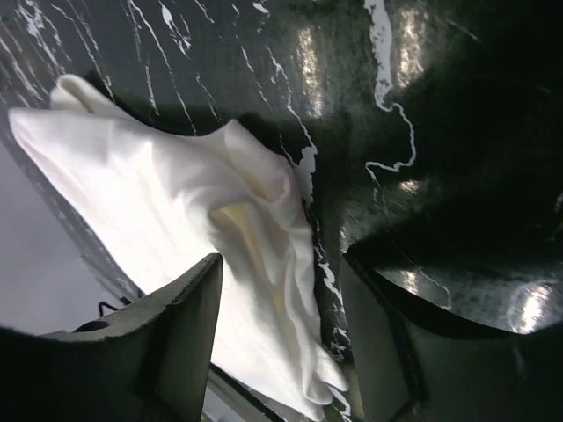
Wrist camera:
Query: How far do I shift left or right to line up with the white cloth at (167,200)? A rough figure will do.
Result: left 2 inches
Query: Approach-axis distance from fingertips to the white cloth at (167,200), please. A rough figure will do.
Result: 1 inch
